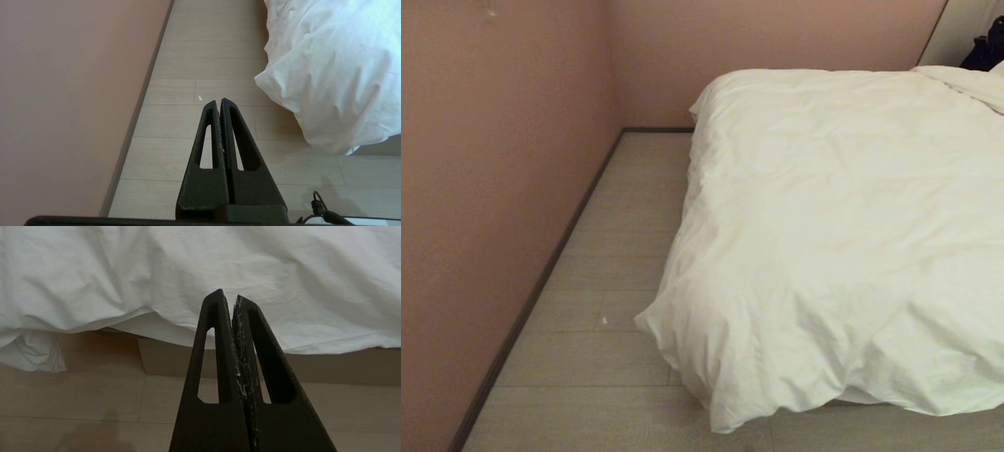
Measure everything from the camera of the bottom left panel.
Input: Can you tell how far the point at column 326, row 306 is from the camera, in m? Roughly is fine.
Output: Approximately 0.41 m.
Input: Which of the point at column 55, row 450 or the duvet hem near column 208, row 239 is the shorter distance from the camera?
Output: The duvet hem near column 208, row 239.
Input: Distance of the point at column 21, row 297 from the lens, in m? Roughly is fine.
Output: Approximately 0.40 m.
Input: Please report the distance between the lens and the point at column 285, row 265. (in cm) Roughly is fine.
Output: Approximately 37 cm.
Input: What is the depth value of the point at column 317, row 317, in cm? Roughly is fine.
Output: Approximately 43 cm.
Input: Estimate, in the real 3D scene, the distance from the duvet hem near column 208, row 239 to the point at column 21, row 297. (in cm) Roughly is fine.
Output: Approximately 24 cm.
